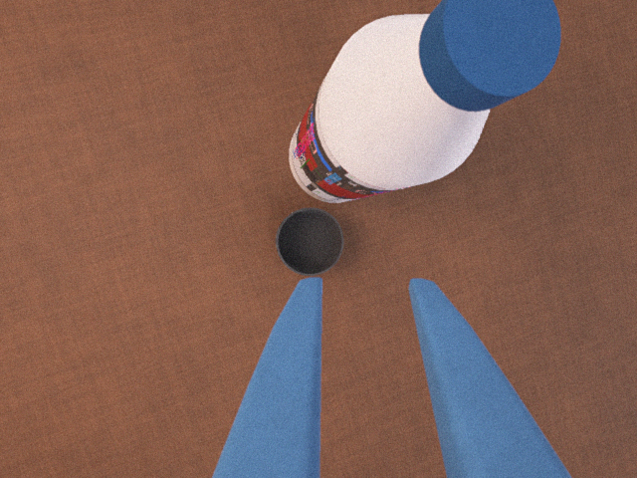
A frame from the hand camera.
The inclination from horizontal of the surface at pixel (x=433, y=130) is 64 deg.
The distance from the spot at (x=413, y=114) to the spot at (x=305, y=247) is 154 mm.
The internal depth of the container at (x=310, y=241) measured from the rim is 22 mm.
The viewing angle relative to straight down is 11 deg.
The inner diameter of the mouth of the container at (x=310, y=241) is 38 mm.
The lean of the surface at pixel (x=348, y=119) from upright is 26 deg.
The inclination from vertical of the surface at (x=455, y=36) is 90 deg.
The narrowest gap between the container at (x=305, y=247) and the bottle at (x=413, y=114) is 8 mm.
